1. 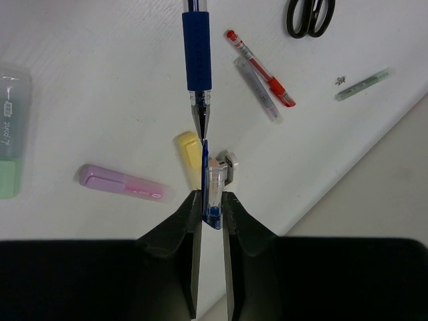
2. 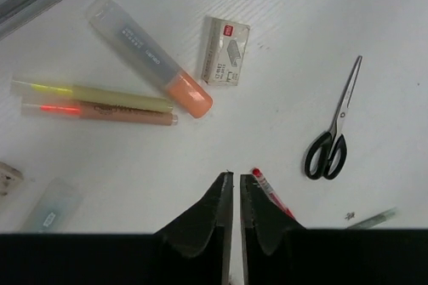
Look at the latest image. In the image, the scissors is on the right.
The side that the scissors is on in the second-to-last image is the right.
